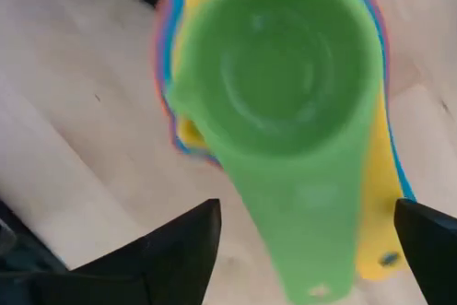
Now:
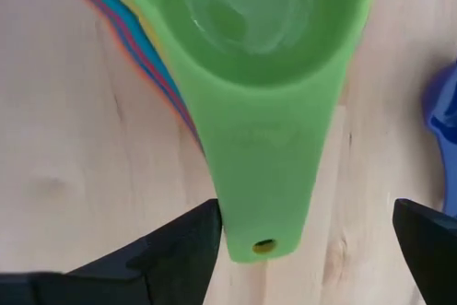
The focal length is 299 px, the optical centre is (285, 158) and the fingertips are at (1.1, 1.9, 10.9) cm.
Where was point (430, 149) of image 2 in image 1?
out of view
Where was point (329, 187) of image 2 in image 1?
[448, 161]
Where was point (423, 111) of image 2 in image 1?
out of view
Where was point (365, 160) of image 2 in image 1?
out of view
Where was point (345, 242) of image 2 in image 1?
out of view
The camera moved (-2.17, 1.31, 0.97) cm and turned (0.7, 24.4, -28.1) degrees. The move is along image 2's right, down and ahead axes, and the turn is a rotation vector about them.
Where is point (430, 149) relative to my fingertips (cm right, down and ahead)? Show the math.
In image 1: out of view, so can't triangulate
Depth by eye ≈ 20.3 cm
Right of the camera ≈ 10.0 cm
Down from the camera ≈ -0.6 cm
Offset = (right, down, depth) - fingertips = (10.0, -0.6, 20.3) - (1.1, 1.9, 10.9) = (8.9, -2.5, 9.4) cm
Is that point where the fingertips would close? no
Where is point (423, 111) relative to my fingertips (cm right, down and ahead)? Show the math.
In image 1: out of view, so can't triangulate
Depth by eye ≈ 17.8 cm
Right of the camera = (x - centre x) * depth / focal length = (423 - 285) * 17.8 / 299 = 8.2 cm
Down from the camera = (y - centre y) * depth / focal length = (111 - 158) * 17.8 / 299 = -2.8 cm
Offset = (right, down, depth) - fingertips = (8.2, -2.8, 17.8) - (1.1, 1.9, 10.9) = (7.1, -4.7, 6.9) cm
Is that point where the fingertips would close? no
